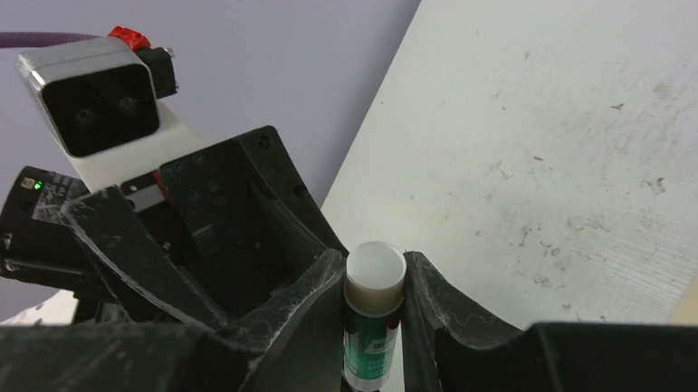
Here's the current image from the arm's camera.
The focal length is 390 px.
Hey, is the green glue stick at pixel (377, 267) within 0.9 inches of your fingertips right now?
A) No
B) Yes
A) No
